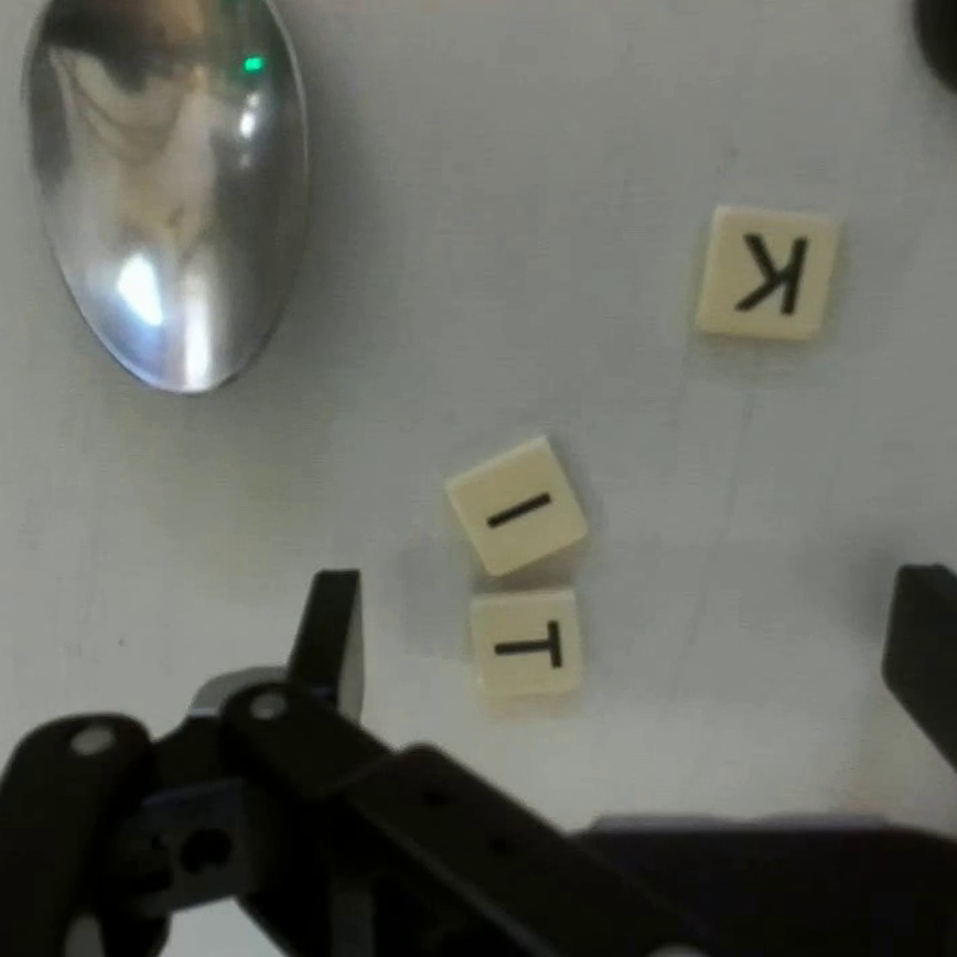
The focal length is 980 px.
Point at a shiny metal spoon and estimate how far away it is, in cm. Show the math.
Position in the image: (164, 93)
Endpoints: (40, 191), (308, 191)
Apparent size = 308 - 40 = 268 px
True size ~ 3.6 cm
Distance = focal length * true size / apparent size = 980 * 3.6 / 268 = 13.2 cm
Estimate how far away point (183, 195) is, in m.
0.13
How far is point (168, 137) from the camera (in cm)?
12.8
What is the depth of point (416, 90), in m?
0.14
